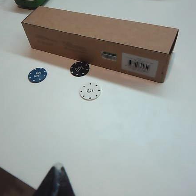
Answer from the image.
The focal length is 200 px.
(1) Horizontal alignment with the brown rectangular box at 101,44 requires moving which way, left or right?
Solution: right
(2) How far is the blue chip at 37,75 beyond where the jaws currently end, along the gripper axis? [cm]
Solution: 30.0
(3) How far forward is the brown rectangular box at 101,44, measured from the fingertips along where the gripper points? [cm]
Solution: 28.1
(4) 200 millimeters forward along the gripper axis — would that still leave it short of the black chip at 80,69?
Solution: yep
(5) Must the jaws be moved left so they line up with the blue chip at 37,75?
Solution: yep
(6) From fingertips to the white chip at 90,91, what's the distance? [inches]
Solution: 10.8
